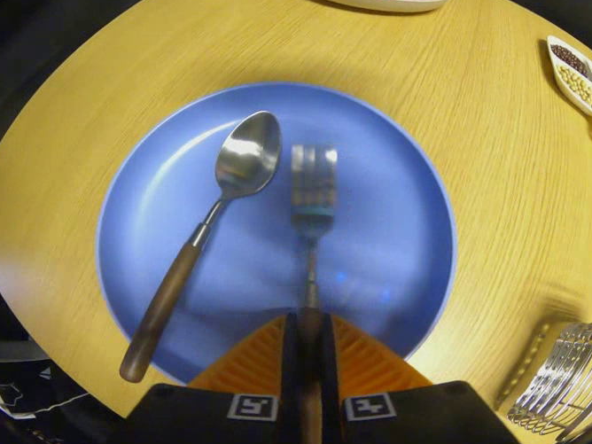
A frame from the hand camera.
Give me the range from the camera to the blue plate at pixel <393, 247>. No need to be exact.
approx. 15 centimeters

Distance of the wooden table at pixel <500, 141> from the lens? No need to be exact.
approx. 17 centimeters

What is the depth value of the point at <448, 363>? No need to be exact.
approx. 14 centimeters

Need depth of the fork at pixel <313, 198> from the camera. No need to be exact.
approx. 16 centimeters

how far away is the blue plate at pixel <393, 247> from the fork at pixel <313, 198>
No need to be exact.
approx. 5 centimeters

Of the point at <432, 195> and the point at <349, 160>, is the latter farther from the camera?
yes

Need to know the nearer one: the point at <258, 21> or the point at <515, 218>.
the point at <515, 218>

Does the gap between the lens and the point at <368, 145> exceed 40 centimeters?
no

